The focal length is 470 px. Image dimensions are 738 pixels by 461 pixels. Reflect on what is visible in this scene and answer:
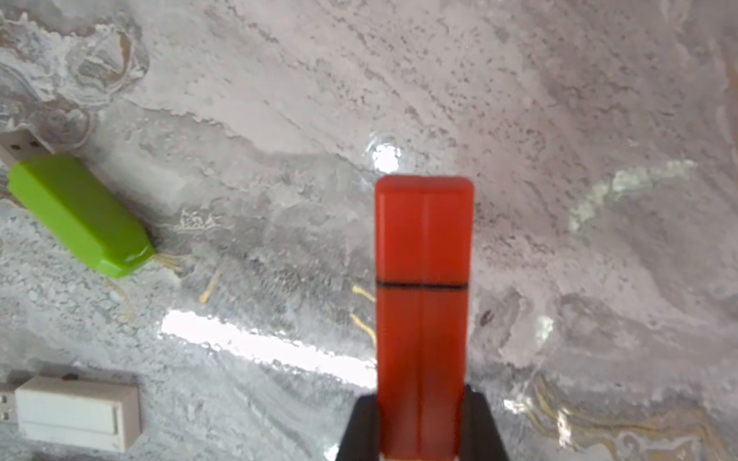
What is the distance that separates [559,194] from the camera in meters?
0.130

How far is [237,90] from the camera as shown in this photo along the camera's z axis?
144 millimetres

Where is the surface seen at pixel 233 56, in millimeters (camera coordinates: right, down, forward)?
(-41, -50, 141)

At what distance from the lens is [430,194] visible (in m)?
0.078

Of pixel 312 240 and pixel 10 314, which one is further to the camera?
pixel 10 314

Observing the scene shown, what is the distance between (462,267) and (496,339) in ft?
0.235

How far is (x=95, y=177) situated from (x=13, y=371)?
3.09 inches

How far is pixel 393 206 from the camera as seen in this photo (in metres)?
0.080

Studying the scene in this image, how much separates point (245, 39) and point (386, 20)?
0.142 ft

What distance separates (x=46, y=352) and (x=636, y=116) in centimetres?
20.9

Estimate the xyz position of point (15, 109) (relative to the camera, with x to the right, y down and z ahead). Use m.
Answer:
(-0.116, -0.039, 0.163)

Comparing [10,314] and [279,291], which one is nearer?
[279,291]

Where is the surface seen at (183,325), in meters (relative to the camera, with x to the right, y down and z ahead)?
(-0.061, 0.028, 0.170)

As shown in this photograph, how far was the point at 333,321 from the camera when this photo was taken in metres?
0.157

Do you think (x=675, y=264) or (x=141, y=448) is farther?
(x=141, y=448)

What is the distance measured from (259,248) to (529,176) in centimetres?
8.7

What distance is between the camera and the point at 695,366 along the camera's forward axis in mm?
134

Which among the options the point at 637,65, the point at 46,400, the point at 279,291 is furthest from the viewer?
the point at 46,400

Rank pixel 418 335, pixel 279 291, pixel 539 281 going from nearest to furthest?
pixel 418 335 → pixel 539 281 → pixel 279 291

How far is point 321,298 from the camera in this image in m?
0.156

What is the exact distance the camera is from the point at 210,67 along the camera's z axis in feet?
0.472

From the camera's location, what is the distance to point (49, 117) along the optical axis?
0.161 meters

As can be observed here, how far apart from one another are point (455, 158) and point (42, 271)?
0.147 m
